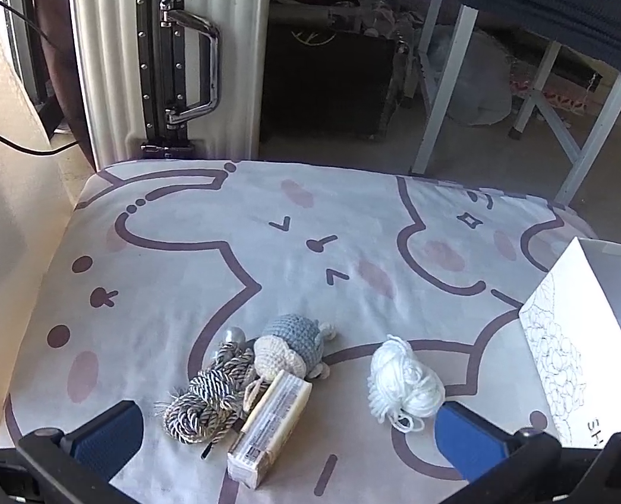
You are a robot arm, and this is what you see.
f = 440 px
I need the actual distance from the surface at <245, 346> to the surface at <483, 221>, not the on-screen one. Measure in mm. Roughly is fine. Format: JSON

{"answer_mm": 356}

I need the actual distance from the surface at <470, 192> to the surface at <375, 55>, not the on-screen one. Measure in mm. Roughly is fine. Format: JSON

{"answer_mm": 398}

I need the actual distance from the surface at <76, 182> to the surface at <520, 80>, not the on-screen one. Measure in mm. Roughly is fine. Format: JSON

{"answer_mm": 1131}

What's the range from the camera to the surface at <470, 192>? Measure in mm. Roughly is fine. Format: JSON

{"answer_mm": 573}

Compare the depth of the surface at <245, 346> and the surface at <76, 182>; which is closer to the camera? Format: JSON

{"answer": "surface at <245, 346>"}

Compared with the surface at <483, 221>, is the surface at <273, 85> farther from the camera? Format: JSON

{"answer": true}

